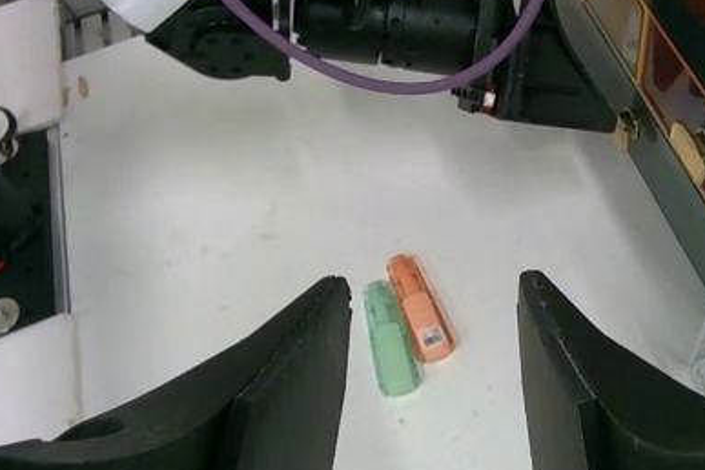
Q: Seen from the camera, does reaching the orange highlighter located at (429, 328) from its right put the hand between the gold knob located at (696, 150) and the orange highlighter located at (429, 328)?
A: yes
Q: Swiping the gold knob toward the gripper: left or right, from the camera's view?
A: left
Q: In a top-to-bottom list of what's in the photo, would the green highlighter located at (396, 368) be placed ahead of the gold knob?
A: no
